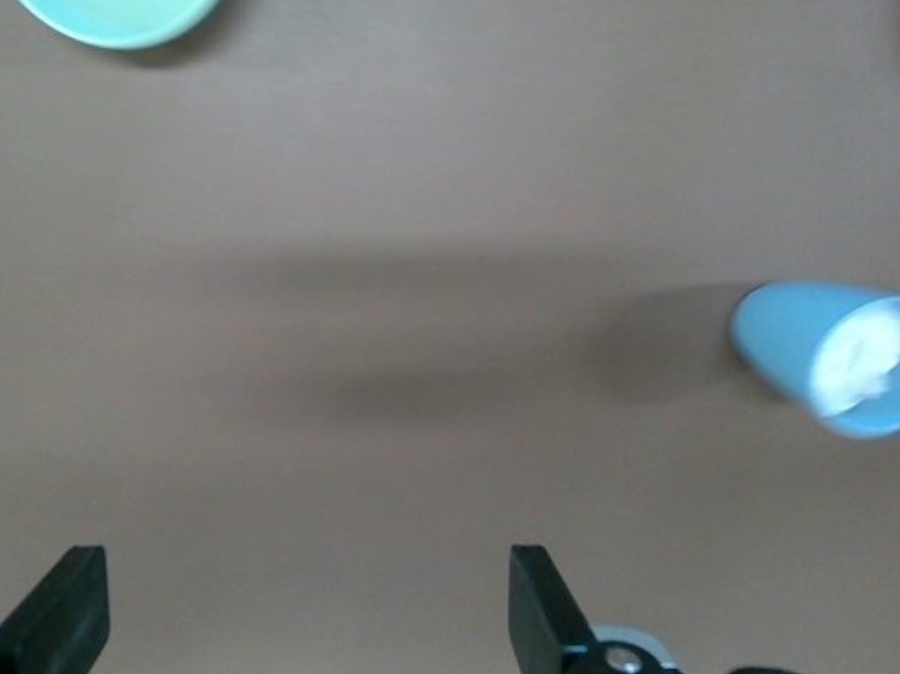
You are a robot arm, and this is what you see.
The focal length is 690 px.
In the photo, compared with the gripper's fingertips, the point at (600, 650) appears lower.
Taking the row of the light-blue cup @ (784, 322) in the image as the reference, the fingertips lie below it.
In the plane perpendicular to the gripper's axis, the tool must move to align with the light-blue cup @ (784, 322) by 28 centimeters right and 3 centimeters up.
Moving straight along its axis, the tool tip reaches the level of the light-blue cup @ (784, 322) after 26 centimeters.
